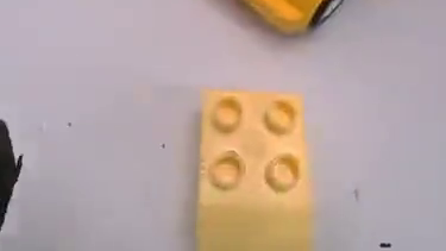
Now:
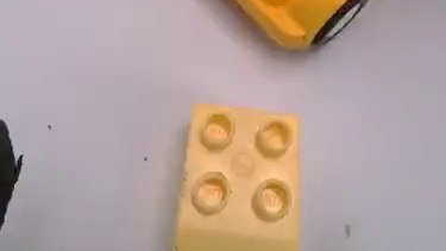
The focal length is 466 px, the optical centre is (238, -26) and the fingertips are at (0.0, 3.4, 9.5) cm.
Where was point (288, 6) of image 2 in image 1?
out of view
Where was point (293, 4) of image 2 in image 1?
out of view
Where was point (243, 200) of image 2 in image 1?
[257, 174]
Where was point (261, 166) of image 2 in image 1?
[271, 143]
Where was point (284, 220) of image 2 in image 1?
[296, 189]
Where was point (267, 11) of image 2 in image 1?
out of view
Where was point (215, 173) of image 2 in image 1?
[229, 152]
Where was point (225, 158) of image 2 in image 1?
[237, 138]
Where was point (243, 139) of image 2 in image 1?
[252, 120]
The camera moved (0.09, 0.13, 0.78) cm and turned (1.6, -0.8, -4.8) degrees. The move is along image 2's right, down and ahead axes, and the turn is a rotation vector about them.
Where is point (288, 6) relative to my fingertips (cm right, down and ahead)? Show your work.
In image 1: out of view, so can't triangulate
Depth by eye: about 15.7 cm
Right of the camera = (x - centre x) * depth / focal length = (288 - 238) * 15.7 / 466 = 1.7 cm
Down from the camera = (y - centre y) * depth / focal length = (6 - (-26)) * 15.7 / 466 = 1.1 cm
From the fingertips = (right, down, depth) - fingertips = (1.7, 1.1, 15.7) - (0.0, 3.4, 9.5) = (1.7, -2.3, 6.2) cm
Between the fingers? no
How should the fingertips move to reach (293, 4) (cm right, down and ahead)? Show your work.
In image 1: out of view, so can't triangulate
Depth by eye: about 15.7 cm
Right of the camera = (x - centre x) * depth / focal length = (293 - 238) * 15.7 / 466 = 1.9 cm
Down from the camera = (y - centre y) * depth / focal length = (4 - (-26)) * 15.7 / 466 = 1.0 cm
From the fingertips = (right, down, depth) - fingertips = (1.9, 1.0, 15.7) - (0.0, 3.4, 9.5) = (1.9, -2.4, 6.2) cm
Between the fingers? no
